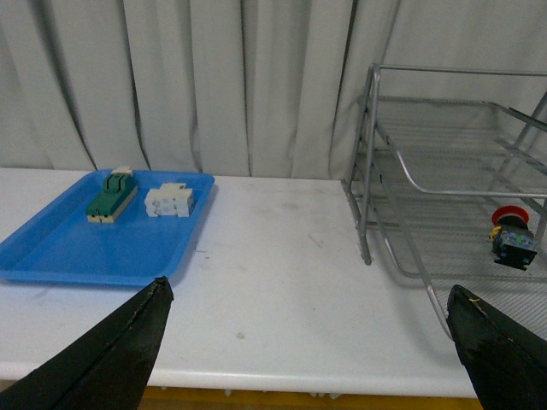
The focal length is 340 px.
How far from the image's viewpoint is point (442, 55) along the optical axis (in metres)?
0.60

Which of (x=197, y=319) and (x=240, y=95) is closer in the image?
(x=197, y=319)

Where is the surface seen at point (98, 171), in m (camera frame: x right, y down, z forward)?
(-0.369, -0.082, 0.718)

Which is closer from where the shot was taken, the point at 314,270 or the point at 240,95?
the point at 314,270

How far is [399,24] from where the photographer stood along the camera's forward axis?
0.57 meters

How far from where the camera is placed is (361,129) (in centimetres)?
64.0

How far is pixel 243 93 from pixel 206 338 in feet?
1.47

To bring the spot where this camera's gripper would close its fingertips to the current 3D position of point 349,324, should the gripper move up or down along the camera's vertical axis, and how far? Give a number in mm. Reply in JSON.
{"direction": "down", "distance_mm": 119}

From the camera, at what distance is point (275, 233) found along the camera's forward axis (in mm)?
578

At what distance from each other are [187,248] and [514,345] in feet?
1.64

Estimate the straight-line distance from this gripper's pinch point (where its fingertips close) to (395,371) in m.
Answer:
0.33

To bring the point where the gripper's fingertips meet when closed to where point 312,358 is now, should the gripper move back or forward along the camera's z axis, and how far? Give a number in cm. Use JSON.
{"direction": "forward", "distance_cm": 27.5}

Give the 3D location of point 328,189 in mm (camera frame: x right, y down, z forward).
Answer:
(116, -43, 716)

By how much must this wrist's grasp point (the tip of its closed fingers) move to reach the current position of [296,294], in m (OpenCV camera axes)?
(0.022, 0.092, 0.358)

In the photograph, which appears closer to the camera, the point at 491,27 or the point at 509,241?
the point at 509,241

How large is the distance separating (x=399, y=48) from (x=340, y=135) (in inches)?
7.24

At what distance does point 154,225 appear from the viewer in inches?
23.01

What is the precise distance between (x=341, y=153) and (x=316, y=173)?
0.07m

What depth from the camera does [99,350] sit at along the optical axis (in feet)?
0.23

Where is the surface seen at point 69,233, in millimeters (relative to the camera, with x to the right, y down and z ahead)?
(-335, 39, 557)

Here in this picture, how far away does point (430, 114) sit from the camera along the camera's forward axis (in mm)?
646

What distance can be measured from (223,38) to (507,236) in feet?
1.71

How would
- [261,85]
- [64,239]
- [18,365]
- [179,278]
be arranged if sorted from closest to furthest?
1. [18,365]
2. [179,278]
3. [64,239]
4. [261,85]

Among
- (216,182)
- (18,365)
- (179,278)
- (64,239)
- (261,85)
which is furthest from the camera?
(216,182)

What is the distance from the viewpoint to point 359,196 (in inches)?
26.88

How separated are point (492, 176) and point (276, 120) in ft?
1.38

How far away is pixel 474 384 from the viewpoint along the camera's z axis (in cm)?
8.7
